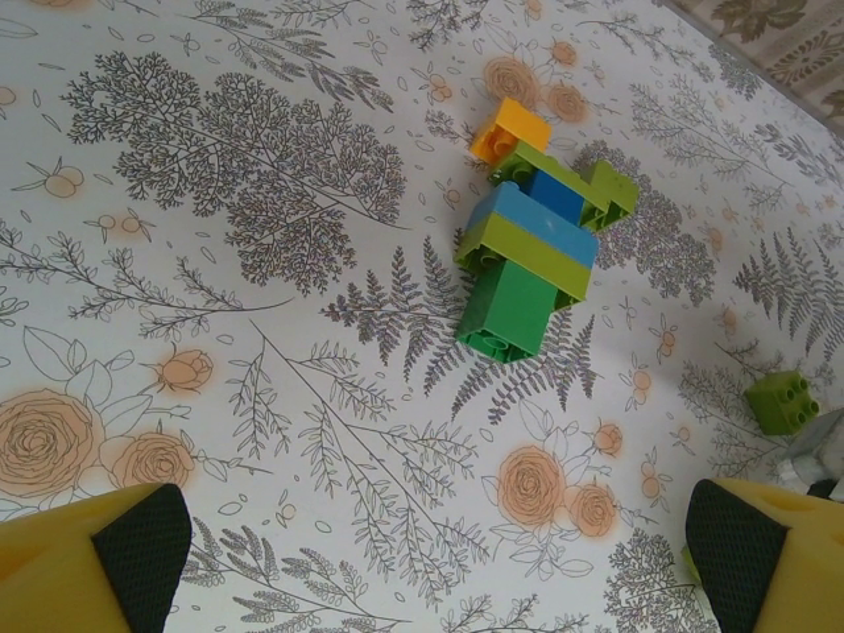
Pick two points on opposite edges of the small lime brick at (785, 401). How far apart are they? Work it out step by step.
Real span ≈ 3.7 cm
Edges: (754, 417), (808, 390)
Span in pixels = √((808 - 754)² + (417 - 390)²) = 60 px
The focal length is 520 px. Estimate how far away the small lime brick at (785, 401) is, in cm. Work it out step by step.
Depth = focal length × real span / span in pixels = 520 × 3.7 / 60 = 32.1 cm
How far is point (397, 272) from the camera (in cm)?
26.2
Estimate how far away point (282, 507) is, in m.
0.218
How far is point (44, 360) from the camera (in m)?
0.197
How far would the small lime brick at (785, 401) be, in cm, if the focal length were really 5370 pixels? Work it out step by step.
Depth = focal length × real span / span in pixels = 5370 × 3.7 / 60 = 331.1 cm
